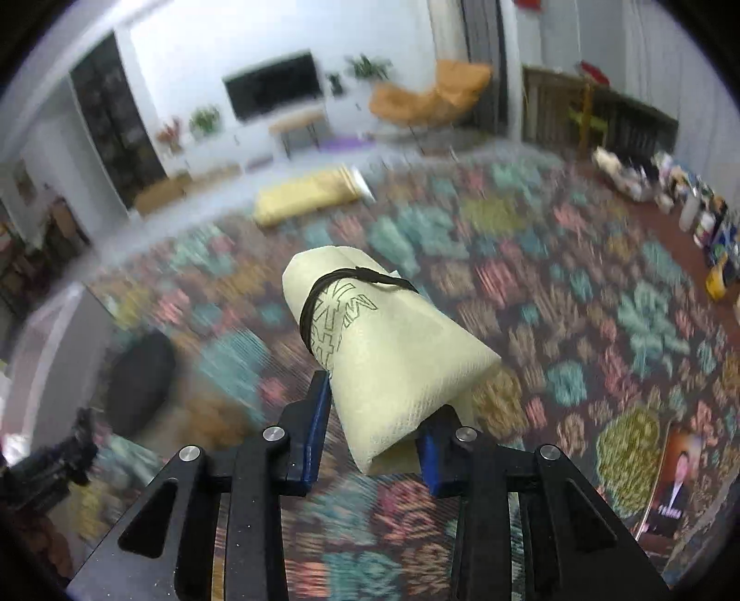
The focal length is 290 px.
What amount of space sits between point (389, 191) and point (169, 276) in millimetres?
418

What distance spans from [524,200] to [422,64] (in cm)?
270.0

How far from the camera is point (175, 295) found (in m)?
0.385

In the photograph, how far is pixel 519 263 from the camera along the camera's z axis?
305mm

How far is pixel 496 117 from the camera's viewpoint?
6.118 ft

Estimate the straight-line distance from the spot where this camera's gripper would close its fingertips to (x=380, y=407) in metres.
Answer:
0.042

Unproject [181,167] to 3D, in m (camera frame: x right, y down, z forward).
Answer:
(-1.994, -1.489, 2.337)

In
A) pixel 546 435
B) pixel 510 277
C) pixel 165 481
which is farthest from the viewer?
pixel 510 277

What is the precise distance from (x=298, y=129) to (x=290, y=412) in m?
2.761

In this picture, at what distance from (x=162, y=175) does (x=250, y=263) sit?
125.47 inches

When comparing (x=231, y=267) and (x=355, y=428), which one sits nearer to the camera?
(x=355, y=428)

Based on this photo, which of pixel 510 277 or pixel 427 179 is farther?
pixel 427 179

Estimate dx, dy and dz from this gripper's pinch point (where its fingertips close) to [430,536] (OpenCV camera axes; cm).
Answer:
(4.5, 12.8, 2.1)

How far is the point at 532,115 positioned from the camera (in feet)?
5.271

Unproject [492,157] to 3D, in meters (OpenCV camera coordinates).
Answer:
(0.274, -0.320, 0.513)

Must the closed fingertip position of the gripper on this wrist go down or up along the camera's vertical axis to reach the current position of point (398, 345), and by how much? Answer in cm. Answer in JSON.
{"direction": "up", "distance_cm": 2.3}

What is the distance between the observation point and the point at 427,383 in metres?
0.088

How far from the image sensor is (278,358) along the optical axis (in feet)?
0.903

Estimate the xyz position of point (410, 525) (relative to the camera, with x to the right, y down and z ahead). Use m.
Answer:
(0.032, 0.158, 0.159)

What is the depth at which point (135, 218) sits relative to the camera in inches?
95.62

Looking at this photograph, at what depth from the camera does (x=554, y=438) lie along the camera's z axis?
0.578ft

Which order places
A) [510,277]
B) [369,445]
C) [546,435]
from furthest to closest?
1. [510,277]
2. [546,435]
3. [369,445]

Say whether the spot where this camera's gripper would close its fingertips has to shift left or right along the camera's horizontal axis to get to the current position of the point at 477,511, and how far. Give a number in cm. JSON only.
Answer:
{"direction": "right", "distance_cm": 2.4}

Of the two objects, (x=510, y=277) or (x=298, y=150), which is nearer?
(x=510, y=277)

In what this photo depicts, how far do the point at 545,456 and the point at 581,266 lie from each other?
1.078ft

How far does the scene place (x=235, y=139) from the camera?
227.4cm

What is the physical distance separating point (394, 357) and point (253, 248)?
38.0 cm
